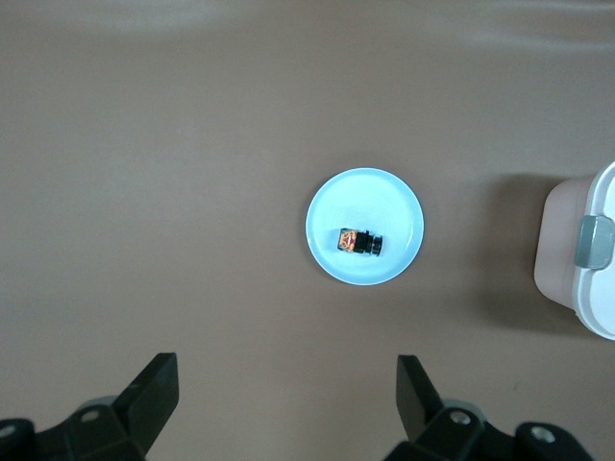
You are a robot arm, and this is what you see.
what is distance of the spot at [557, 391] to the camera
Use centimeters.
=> It's 62.1cm away.
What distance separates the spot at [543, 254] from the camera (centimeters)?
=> I'd estimate 57.0cm.
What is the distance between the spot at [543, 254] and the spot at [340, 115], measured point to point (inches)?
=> It comes to 15.0in.
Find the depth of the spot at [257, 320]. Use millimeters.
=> 615mm or so.
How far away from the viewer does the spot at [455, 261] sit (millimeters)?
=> Somewhere near 609mm.
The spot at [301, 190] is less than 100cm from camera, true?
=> Yes.
